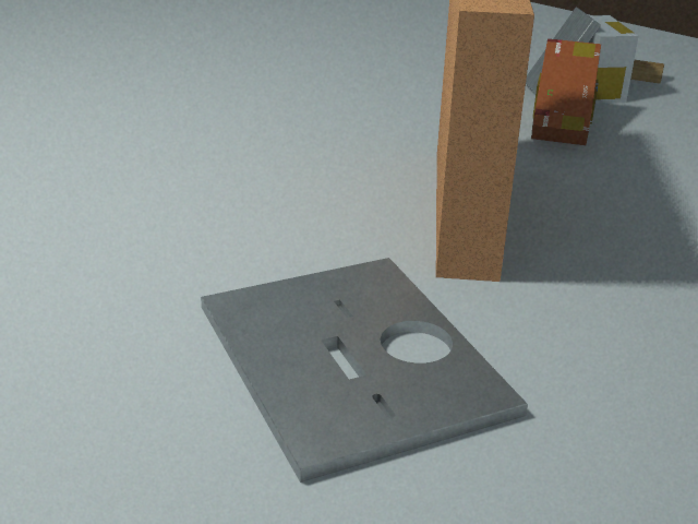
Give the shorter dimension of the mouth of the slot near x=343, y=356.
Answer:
0.01 meters
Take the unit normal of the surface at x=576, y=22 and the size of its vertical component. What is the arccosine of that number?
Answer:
59 deg
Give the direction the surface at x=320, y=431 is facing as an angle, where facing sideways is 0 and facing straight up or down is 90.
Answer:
90 deg
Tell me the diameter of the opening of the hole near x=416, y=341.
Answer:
0.04 meters
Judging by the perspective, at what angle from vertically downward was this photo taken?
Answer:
59 deg
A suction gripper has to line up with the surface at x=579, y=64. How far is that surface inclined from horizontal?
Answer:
34 deg
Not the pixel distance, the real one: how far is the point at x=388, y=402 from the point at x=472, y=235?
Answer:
0.15 meters
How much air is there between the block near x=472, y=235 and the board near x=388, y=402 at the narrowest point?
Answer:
0.02 meters
